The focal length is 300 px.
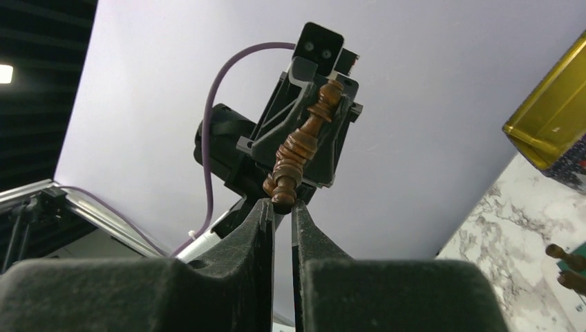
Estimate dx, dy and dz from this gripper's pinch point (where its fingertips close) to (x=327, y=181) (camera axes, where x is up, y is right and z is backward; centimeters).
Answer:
(0.9, 2.9, -6.7)

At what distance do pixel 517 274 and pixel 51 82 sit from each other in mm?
2965

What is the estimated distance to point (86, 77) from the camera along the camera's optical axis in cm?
73.1

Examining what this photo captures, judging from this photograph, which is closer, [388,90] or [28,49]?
[388,90]

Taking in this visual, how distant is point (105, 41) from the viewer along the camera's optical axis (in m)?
0.693

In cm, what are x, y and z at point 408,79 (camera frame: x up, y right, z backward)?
(16.6, 21.5, -56.6)

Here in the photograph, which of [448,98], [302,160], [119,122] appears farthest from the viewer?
[119,122]

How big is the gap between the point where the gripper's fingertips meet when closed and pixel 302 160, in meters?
0.026

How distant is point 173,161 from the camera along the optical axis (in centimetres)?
73.2

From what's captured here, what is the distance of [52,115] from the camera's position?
240.5cm

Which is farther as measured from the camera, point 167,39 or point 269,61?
point 167,39

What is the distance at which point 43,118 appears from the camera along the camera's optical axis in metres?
2.358

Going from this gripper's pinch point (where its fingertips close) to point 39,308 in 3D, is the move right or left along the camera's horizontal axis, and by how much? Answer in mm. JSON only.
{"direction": "left", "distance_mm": 21}

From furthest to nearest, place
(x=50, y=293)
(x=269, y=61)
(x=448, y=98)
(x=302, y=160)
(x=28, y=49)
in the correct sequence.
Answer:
(x=28, y=49) → (x=269, y=61) → (x=448, y=98) → (x=302, y=160) → (x=50, y=293)

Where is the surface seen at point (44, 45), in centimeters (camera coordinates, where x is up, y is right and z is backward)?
(86.3, -177.3, -210.4)

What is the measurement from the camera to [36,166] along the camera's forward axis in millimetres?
2504

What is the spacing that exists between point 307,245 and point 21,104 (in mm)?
2942

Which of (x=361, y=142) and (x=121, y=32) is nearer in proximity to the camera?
(x=361, y=142)

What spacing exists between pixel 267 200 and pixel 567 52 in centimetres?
51.0

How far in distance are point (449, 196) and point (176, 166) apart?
61.7 centimetres

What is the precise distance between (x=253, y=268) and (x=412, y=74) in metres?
0.578

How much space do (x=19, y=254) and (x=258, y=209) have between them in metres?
0.868

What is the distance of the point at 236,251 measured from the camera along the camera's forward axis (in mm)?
82

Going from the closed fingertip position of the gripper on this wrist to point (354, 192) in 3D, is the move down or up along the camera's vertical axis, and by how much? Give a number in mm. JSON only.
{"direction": "down", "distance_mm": 34}

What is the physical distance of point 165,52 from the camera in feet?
2.177

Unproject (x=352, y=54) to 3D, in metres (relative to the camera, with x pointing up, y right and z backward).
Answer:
(0.110, 0.057, -0.292)

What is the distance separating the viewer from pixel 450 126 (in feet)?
1.862
